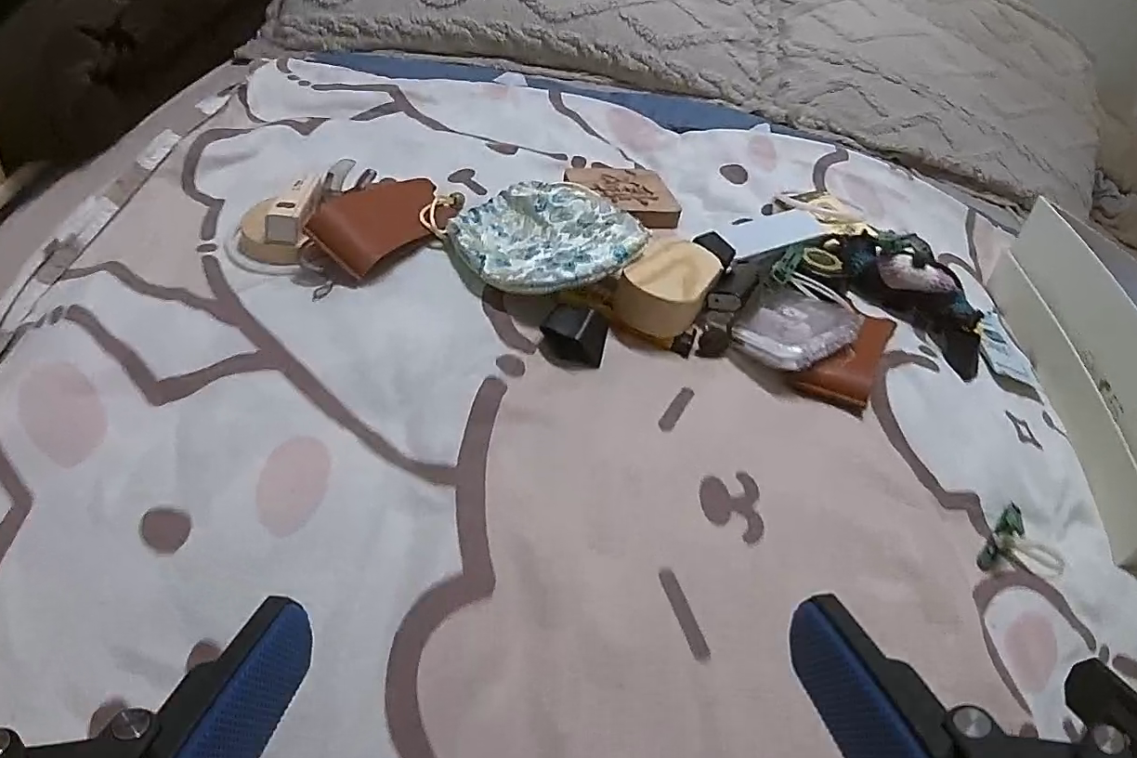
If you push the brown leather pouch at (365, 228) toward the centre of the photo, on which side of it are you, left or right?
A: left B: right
A
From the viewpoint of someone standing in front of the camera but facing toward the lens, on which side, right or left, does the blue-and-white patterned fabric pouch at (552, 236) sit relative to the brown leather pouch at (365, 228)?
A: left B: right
A
